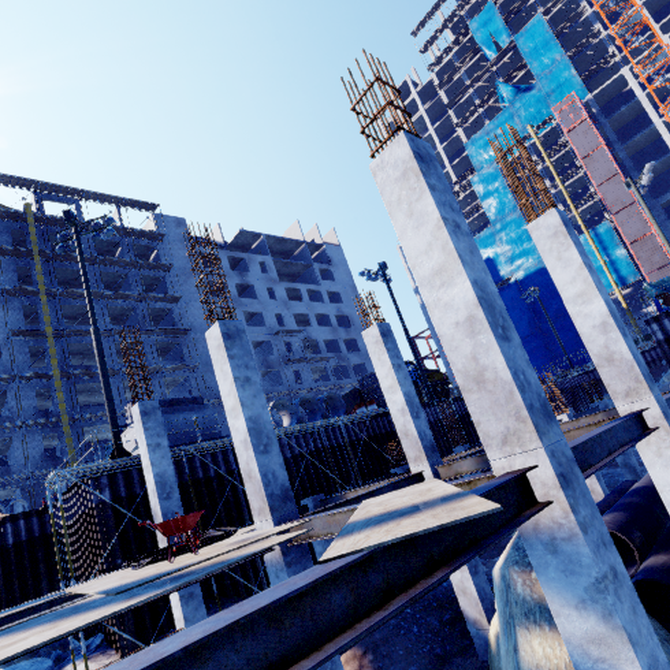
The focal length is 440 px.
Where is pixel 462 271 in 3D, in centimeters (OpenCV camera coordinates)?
(140, -68, 505)

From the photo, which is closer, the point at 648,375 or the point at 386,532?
the point at 386,532

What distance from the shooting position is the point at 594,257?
56505 mm

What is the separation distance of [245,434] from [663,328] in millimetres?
24020

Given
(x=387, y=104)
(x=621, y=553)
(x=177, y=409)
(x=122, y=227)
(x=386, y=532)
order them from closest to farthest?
(x=386, y=532) < (x=387, y=104) < (x=621, y=553) < (x=177, y=409) < (x=122, y=227)

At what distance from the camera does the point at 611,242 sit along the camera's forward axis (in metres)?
55.3

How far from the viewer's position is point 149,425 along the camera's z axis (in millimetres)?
11849

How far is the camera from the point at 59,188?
144 ft

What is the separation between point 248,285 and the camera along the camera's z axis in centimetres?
5801

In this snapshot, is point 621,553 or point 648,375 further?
point 621,553

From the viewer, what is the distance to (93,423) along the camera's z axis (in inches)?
1447

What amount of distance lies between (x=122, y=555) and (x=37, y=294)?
33.2 meters

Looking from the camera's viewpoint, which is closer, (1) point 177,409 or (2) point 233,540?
(2) point 233,540

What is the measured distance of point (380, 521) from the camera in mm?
3614

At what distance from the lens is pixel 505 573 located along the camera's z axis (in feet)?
22.9

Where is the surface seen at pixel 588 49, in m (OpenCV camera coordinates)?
(33.21, -37.26, 63.44)

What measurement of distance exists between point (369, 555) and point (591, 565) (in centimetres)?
264

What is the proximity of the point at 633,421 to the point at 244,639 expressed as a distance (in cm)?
775

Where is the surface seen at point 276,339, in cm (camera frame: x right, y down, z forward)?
(-756, 81, 5555)

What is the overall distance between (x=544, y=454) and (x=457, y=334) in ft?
5.06

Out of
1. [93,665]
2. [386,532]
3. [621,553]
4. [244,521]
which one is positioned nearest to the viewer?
[386,532]

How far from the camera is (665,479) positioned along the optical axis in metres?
7.82

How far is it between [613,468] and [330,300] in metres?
47.8
